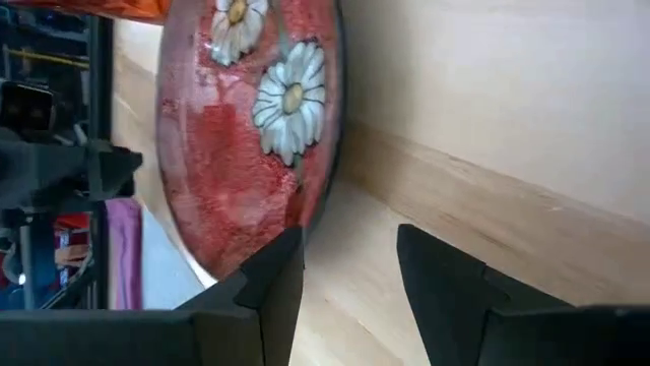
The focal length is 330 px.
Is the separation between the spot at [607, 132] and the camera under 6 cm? No
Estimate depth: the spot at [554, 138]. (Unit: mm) Looks like 90 mm.
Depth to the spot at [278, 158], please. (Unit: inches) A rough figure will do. Close to 7 in.
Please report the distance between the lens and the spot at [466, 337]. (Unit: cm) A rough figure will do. The depth is 7 cm.
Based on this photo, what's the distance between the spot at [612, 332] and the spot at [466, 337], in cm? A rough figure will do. Around 3 cm.
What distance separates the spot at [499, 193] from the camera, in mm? I'd say 100 mm.
